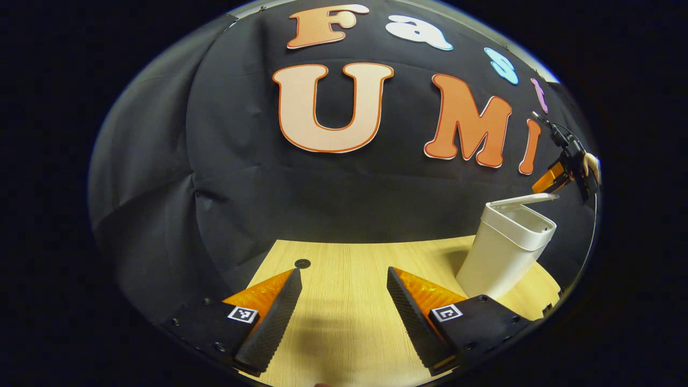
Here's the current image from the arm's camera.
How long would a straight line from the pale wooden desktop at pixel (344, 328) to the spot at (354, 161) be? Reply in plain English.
From the pale wooden desktop at pixel (344, 328) to the spot at (354, 161) it is 47.5 cm.
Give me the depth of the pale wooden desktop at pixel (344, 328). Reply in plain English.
The camera depth at the pale wooden desktop at pixel (344, 328) is 29.1 cm.
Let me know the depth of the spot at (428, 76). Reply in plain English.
Looking through the camera, the spot at (428, 76) is about 30.8 cm away.
